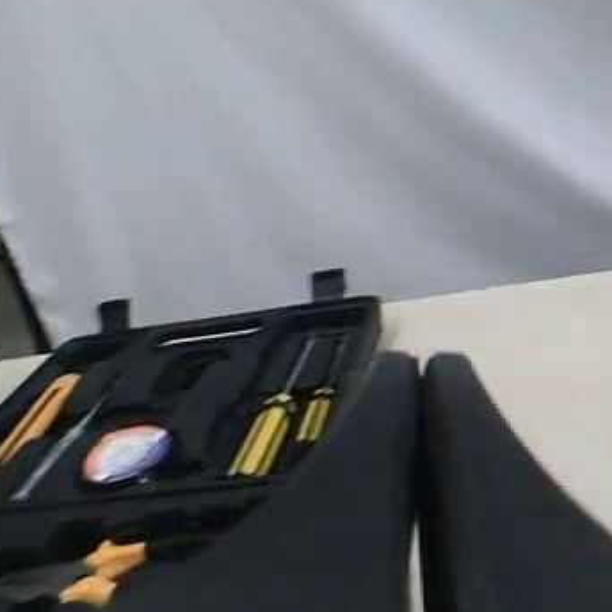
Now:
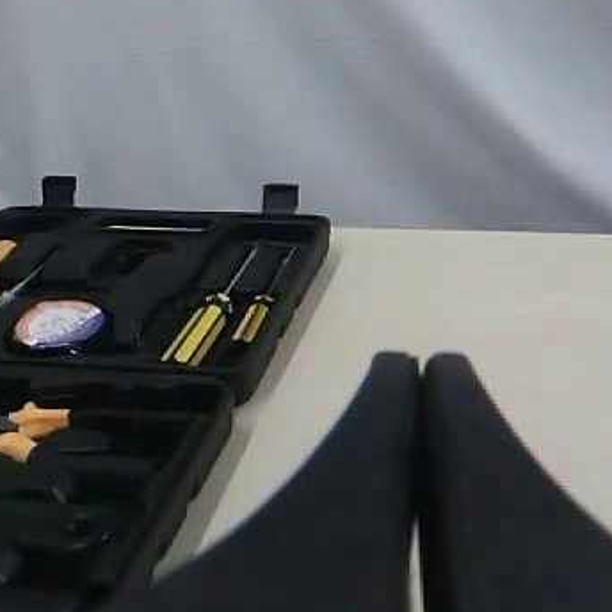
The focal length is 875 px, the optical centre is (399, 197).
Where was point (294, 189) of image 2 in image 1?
[340, 273]
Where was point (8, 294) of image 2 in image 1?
[75, 430]
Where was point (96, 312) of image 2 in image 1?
[163, 434]
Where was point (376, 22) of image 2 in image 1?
[397, 90]
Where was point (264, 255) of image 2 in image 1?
[320, 345]
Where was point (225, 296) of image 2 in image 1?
[285, 395]
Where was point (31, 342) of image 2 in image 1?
[101, 477]
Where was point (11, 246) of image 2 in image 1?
[75, 379]
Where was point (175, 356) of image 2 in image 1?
[241, 469]
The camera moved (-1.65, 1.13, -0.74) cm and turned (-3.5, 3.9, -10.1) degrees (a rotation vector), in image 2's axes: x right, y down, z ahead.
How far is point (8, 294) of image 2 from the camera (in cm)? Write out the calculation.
Same point in image 1: (75, 430)
Lens distortion: small
Without the rotation = (75, 430) rotated by (3.5, -3.9, 10.1) degrees = (-22, 313)
Disparity in x = -22 - 8 = -30 px
Pixels from centre = -22 - 399 = -421 px
Depth = (focal length * move right - pixels from centre * move ahead) / disparity = (875 * (-1.65) - (-421) * (-0.74)) / (-30) = (-1443.75 - 311.54) / (-30) = -1755.29 / (-30) = 58.5 cm
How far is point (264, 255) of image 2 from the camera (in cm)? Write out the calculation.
Same point in image 1: (320, 345)
Lens distortion: small
Without the rotation = (320, 345) rotated by (3.5, -3.9, 10.1) degrees = (240, 271)
Disparity in x = 240 - 264 = -24 px
Pixels from centre = 240 - 399 = -159 px
Depth = (focal length * move right - pixels from centre * move ahead) / disparity = (875 * (-1.65) - (-159) * (-0.74)) / (-24) = (-1443.75 - 117.66) / (-24) = -1561.41 / (-24) = 65.1 cm
